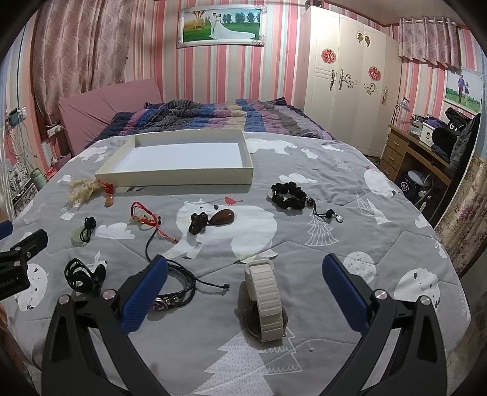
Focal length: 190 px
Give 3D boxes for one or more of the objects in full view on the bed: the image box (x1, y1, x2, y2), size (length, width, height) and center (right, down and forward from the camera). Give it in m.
1. white wristwatch: [245, 259, 284, 342], [0.076, 0.027, 0.038], [0.019, 0.099, 0.157] m

